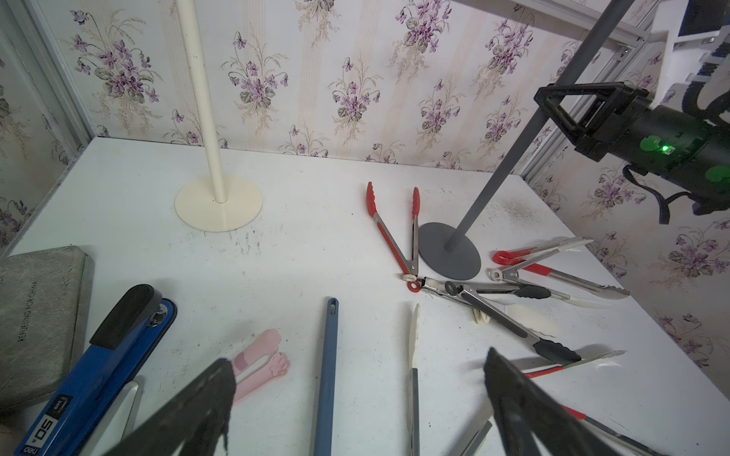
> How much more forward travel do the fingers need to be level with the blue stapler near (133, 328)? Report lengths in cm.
13.0 cm
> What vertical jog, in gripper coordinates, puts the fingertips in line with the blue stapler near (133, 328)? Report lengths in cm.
down by 12.3 cm
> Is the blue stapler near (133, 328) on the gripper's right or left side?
left
